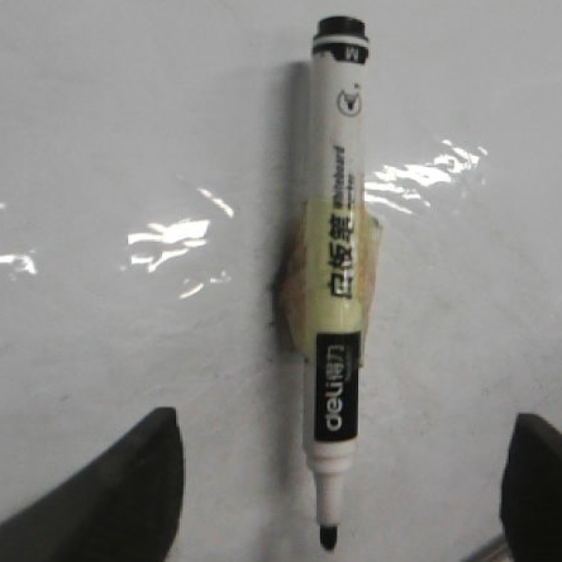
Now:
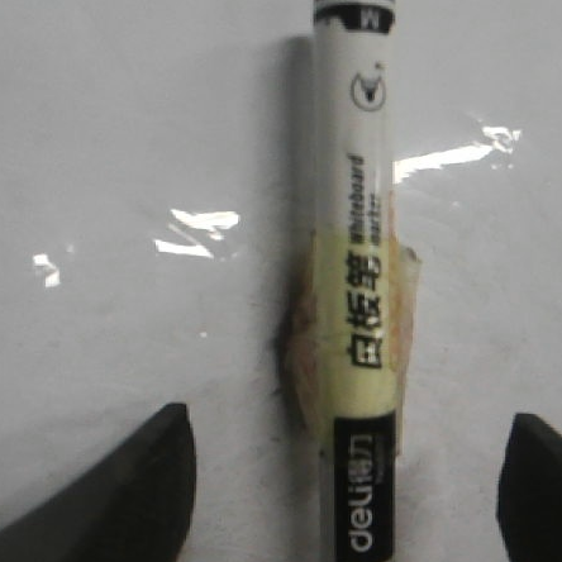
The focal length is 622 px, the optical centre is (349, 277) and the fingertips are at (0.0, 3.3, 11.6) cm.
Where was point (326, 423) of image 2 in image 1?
[310, 338]
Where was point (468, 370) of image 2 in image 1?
[417, 320]
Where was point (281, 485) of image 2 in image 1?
[273, 396]
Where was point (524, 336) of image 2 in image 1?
[461, 297]
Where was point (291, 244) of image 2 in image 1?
[288, 213]
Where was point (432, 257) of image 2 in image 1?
[391, 230]
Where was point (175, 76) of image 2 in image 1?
[208, 87]
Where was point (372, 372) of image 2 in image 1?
[345, 301]
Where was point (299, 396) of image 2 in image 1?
[289, 323]
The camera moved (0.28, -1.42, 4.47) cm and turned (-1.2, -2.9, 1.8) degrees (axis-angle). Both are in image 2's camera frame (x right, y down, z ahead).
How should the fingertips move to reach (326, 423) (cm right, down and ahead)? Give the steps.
Match in image 1: (310, 338)
Lens distortion: small
Without the rotation = (310, 338) rotated by (1.2, 2.9, -1.8) degrees = (343, 325)
Parallax in y = 325 - 423 = -98 px
Pixels from centre = 325 - 277 = 48 px
Depth = (focal length * move down - pixels from centre * move ahead) / parallax = (622 * (-1.42) - 48 * 4.47) / (-98) = (-883.24 - 214.56) / (-98) = -1097.8 / (-98) = 11.2 cm
Right of the camera = (x - centre x) * depth / focal length = (326 - 349) * 11.2 / 622 = -0.4 cm
Down from the camera = (y - centre y) * depth / focal length = (423 - 277) * 11.2 / 622 = 2.6 cm
Offset = (right, down, depth) - fingertips = (-0.4, 2.6, 11.2) - (0.0, 3.3, 11.6) = (-0.4, -0.7, -0.4) cm
Between the fingers? yes
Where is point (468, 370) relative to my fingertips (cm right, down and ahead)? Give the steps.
Match in image 1: (417, 320)
Lens distortion: small
Without the rotation = (417, 320) rotated by (1.2, 2.9, -1.8) degrees = (450, 305)
Parallax in y = 305 - 370 = -65 px
Pixels from centre = 305 - 277 = 28 px
Depth = (focal length * move down - pixels from centre * move ahead) / parallax = (622 * (-1.42) - 28 * 4.47) / (-65) = (-883.24 - 125.16) / (-65) = -1008.4 / (-65) = 15.5 cm
Right of the camera = (x - centre x) * depth / focal length = (468 - 349) * 15.5 / 622 = 3.0 cm
Down from the camera = (y - centre y) * depth / focal length = (370 - 277) * 15.5 / 622 = 2.3 cm
Offset = (right, down, depth) - fingertips = (3.0, 2.3, 15.5) - (0.0, 3.3, 11.6) = (3.0, -1.0, 3.9) cm
Between the fingers? no
